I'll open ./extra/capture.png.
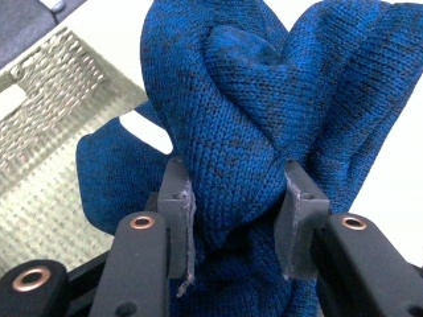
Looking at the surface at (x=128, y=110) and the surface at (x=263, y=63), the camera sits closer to the surface at (x=263, y=63).
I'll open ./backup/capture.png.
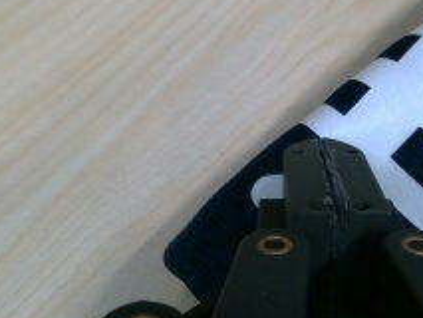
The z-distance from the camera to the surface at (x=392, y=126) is 0.11 metres.
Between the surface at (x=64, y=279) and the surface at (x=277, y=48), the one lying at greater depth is the surface at (x=277, y=48).
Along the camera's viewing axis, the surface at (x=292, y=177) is 0.09 metres out.
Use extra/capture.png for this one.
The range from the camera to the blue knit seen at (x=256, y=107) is 0.08 metres.
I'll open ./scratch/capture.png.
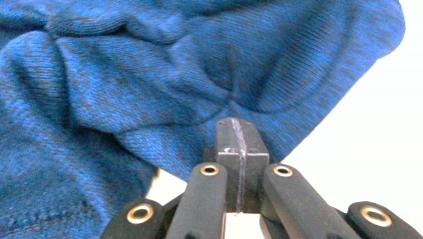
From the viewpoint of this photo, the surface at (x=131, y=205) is 0.06 metres away.
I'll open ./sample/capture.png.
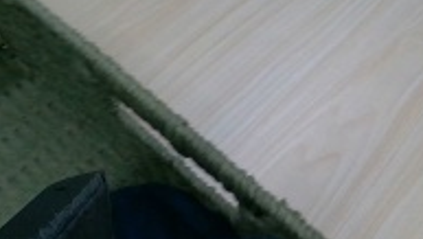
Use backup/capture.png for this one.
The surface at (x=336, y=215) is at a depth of 0.08 metres.
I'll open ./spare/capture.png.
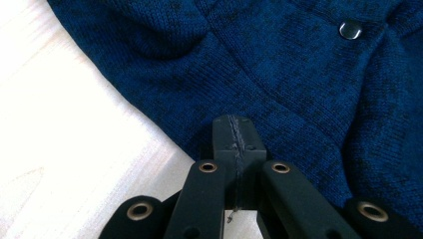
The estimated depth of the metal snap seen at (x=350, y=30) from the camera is 0.13 metres.
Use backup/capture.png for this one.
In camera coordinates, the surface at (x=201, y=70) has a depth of 0.15 metres.
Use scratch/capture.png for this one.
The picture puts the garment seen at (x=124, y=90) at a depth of 0.13 metres.
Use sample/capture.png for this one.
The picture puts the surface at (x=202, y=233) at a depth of 0.21 metres.
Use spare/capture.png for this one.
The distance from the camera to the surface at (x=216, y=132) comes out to 0.09 metres.
